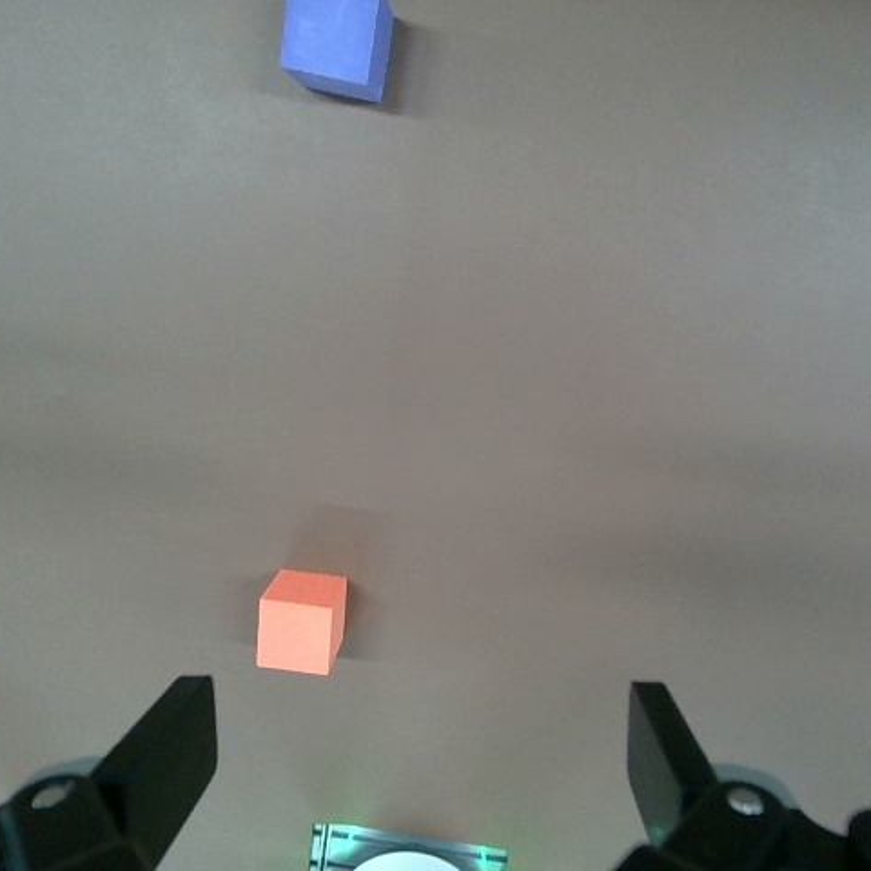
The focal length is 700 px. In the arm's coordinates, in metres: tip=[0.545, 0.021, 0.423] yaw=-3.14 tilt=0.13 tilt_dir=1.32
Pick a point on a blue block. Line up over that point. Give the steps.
Blue block: pixel (334, 49)
Where the gripper would land: (472, 388)
Error right in the picture ≈ -0.086 m
Error up in the picture ≈ 0.238 m
Picture right, in the arm's axes = (cos(yaw), sin(yaw)) = (cos(-3.14), sin(-3.14)) = (-1.000, -0.002)
Picture up, in the arm's axes = (-sin(yaw), cos(yaw)) = (0.002, -1.000)
Move = error right × picture right + error up × picture up = -0.086 × (-1.000, -0.002) + 0.238 × (0.002, -1.000) = (0.086, -0.238) m
Goal = tip + move = (0.545, 0.021) + (0.086, -0.238) = (0.631, -0.217) m
Length of the move = √(0.086² + (-0.238)²) = 0.253 m
Lined up before the move (within 0.02 m)? 0.253 ≥ 0.02, so no
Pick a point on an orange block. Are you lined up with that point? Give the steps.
Orange block: pixel (302, 603)
Where the gripper would land: (472, 388)
Error right in the picture ≈ -0.139 m
Error up in the picture ≈ -0.168 m
Picture right, in the arm's axes = (cos(yaw), sin(yaw)) = (cos(-3.14), sin(-3.14)) = (-1.000, -0.002)
Picture up, in the arm's axes = (-sin(yaw), cos(yaw)) = (0.002, -1.000)
Move = error right × picture right + error up × picture up = -0.139 × (-1.000, -0.002) + (-0.168) × (0.002, -1.000) = (0.139, 0.168) m
Goal = tip + move = (0.545, 0.021) + (0.139, 0.168) = (0.684, 0.189) m
Length of the move = √(0.139² + 0.168²) = 0.218 m
Lined up (within 0.02 m)? 0.218 ≥ 0.02, so no
